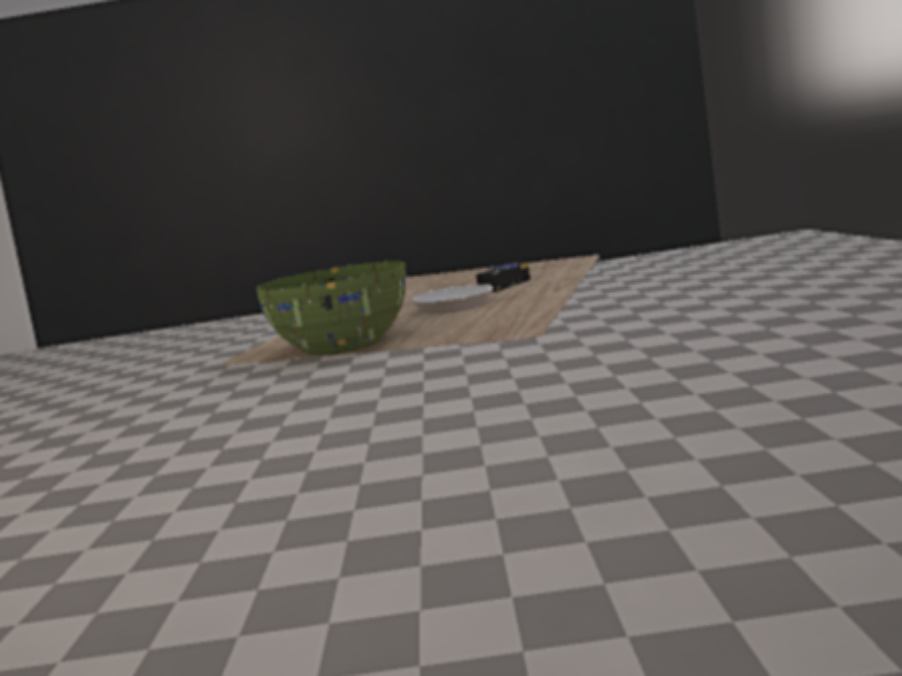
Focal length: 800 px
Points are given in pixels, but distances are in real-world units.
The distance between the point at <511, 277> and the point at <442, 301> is 140 mm.
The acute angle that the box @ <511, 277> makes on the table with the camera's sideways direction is 52°.
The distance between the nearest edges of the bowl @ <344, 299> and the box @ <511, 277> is 168 mm.
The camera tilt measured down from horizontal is 11°.
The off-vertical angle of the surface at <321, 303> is 8°.
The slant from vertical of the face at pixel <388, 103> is 0°.
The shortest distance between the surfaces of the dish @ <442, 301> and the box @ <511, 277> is 31 mm.
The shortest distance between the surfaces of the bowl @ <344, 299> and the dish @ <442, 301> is 59 mm.
